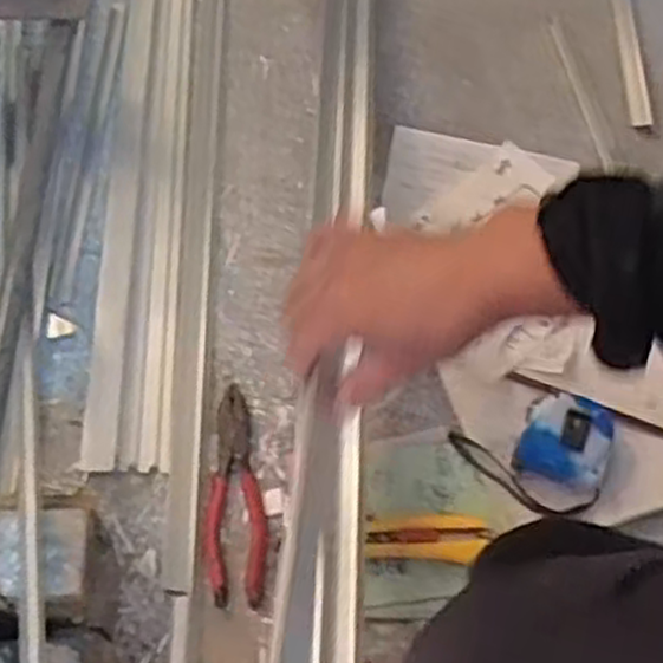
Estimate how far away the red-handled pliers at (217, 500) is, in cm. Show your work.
Edges: (227, 386), (227, 605)
Physical size across the view ≈ 17.0 cm
Size in pixels = 605 − 386 = 219 px
Focal length ≈ 940 px
Distance from the camera = focal length × physical size / size in pixels = 940 × 17.0 / 219 = 73.0 cm
